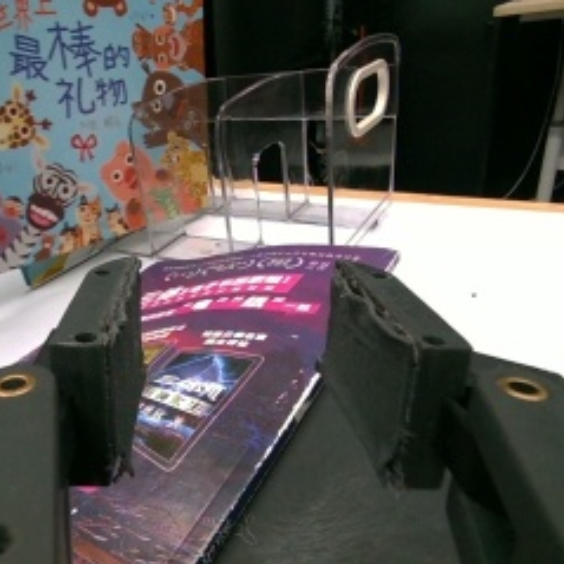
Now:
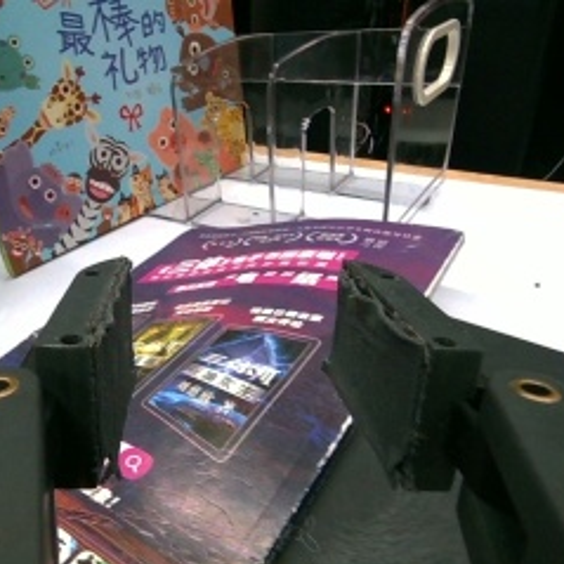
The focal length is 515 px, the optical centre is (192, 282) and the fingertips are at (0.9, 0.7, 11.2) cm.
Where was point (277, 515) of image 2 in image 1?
[216, 513]
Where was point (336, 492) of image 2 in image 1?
[273, 490]
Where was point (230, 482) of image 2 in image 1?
[176, 488]
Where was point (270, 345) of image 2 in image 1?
[218, 364]
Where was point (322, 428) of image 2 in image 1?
[261, 434]
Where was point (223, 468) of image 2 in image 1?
[170, 476]
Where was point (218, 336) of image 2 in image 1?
[172, 359]
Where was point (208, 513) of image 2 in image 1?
[156, 516]
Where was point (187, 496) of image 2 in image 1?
[138, 503]
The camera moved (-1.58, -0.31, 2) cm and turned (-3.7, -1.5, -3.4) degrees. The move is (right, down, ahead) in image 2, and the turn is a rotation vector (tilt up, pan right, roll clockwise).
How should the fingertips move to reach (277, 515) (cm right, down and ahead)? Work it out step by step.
In image 1: (216, 513)
Lens distortion: small
With the camera's turn undone = (216, 513) rotated by (3.7, 1.5, 3.4) degrees = (216, 476)
Shift in x = 216 - 277 = -61 px
Pixels from centre = 216 - 192 = 24 px
Depth = (focal length * move right - pixels from centre * move ahead) / shift = (515 * (-1.58) - 24 * 2) / (-61) = (-813.7 - 48) / (-61) = -861.7 / (-61) = 14.1 cm
Right of the camera = (x - centre x) * depth / focal length = (277 - 192) * 14.1 / 515 = 2.3 cm
Down from the camera = (y - centre y) * depth / focal length = (515 - 282) * 14.1 / 515 = 6.4 cm
From the fingertips = (right, down, depth) - fingertips = (2.3, 6.4, 14.1) - (0.9, 0.7, 11.2) = (1.4, 5.7, 2.9) cm
Would closing now pinch that exact spot? no
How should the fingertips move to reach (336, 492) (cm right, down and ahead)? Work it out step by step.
In image 1: (273, 490)
Lens distortion: small
With the camera's turn undone = (273, 490) rotated by (3.7, 1.5, 3.4) degrees = (273, 458)
Shift in x = 273 - 336 = -63 px
Pixels from centre = 273 - 192 = 81 px
Depth = (focal length * move right - pixels from centre * move ahead) / shift = (515 * (-1.58) - 81 * 2) / (-63) = (-813.7 - 162) / (-63) = -975.7 / (-63) = 15.5 cm
Right of the camera = (x - centre x) * depth / focal length = (336 - 192) * 15.5 / 515 = 4.3 cm
Down from the camera = (y - centre y) * depth / focal length = (492 - 282) * 15.5 / 515 = 6.3 cm
From the fingertips = (right, down, depth) - fingertips = (4.3, 6.3, 15.5) - (0.9, 0.7, 11.2) = (3.4, 5.6, 4.3) cm
Would closing now pinch that exact spot? no
